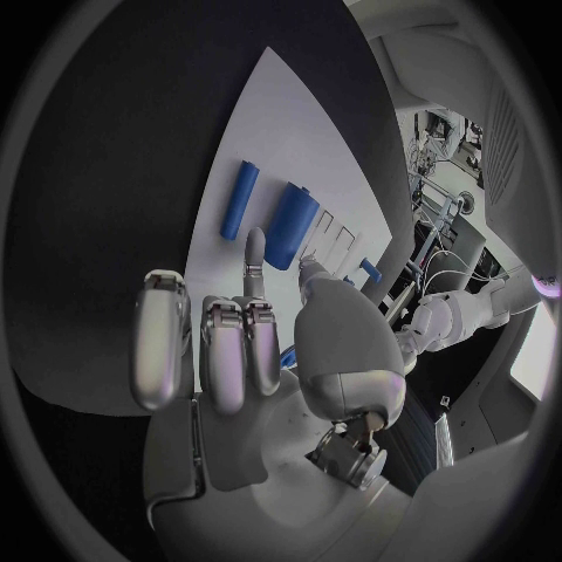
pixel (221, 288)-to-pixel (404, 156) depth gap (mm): 43
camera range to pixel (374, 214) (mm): 233
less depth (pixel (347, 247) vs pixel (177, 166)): pixel (177, 166)
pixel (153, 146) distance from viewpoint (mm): 72
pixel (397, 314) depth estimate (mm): 1365
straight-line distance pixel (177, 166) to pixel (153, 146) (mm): 21
